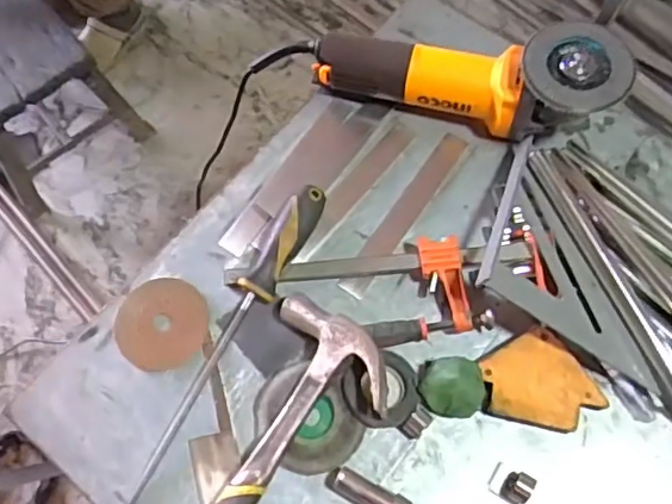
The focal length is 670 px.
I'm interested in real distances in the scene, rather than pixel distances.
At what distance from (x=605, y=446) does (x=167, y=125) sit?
1.401 metres

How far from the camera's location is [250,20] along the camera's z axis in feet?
6.111

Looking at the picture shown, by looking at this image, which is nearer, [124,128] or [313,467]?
[313,467]

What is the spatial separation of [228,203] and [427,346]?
23.1 cm

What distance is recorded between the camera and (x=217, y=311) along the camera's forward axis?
0.608 meters

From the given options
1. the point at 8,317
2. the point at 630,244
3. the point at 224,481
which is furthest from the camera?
the point at 8,317

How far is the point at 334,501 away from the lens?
542mm

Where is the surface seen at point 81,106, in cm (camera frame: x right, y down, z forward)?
(-68.6, -39.2, 179.9)

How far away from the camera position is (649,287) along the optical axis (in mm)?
585

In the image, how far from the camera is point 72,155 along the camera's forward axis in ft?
5.503

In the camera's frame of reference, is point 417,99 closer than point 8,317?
Yes

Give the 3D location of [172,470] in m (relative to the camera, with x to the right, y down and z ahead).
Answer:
(-0.134, 0.178, 0.550)

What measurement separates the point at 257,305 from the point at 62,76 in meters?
0.913

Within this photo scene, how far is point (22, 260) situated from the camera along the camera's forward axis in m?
1.581

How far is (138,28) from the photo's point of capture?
182.3 cm

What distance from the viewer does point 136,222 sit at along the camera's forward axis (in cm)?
162.5

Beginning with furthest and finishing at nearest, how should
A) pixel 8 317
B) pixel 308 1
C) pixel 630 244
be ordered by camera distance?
pixel 308 1 > pixel 8 317 > pixel 630 244

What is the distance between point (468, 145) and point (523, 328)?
0.192 meters

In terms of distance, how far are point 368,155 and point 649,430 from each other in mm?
349

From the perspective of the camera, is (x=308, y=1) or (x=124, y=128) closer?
(x=124, y=128)

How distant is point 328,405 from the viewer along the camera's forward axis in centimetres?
56.5

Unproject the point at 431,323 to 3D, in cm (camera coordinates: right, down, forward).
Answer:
(8.5, 6.3, 59.7)

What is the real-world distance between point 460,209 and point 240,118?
1.190 m
